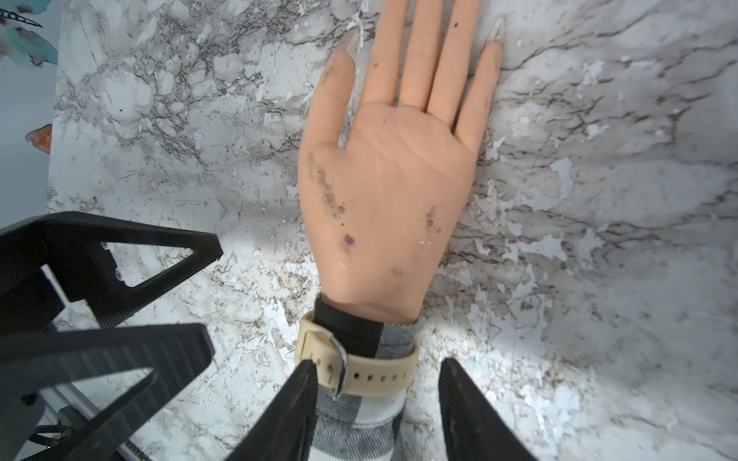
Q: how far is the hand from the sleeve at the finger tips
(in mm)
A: 29
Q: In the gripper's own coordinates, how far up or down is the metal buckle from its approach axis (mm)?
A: up by 1
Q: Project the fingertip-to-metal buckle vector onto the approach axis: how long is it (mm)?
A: 14
